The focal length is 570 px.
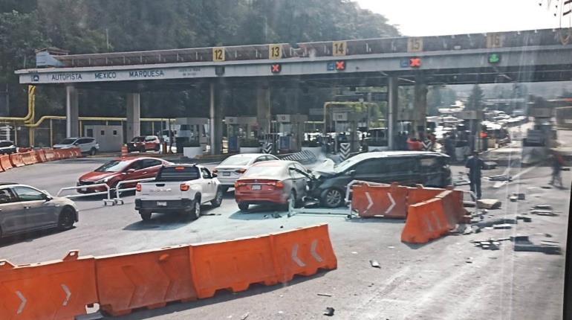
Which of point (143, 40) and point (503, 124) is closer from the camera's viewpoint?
point (503, 124)

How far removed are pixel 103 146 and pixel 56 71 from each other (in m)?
8.43

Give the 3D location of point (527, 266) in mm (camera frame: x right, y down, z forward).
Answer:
(3088, 1352, 7301)

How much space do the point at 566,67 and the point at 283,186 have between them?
9205mm

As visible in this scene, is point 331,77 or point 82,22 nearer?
point 82,22

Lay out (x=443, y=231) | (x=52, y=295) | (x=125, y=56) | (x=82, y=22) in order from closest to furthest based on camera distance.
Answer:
(x=52, y=295)
(x=443, y=231)
(x=82, y=22)
(x=125, y=56)

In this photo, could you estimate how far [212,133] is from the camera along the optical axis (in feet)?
135

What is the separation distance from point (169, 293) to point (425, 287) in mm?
3254

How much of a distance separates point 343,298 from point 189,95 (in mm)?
42785

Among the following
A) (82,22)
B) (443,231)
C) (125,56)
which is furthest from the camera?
(125,56)

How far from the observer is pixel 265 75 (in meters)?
34.8

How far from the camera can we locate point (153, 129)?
52.9 metres

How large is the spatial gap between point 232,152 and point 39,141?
12623 mm

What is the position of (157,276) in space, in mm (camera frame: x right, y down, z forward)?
(-1592, 1444, 7102)

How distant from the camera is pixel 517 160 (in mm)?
7555

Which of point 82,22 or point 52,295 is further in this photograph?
point 82,22

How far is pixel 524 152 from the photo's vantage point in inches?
285

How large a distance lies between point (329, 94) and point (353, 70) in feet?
43.2

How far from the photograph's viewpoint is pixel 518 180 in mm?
7465

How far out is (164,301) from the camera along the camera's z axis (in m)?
7.02

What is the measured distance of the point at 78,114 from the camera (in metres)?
38.7

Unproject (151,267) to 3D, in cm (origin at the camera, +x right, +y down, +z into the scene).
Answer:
(-167, 133, 709)

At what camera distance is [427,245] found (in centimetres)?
1005
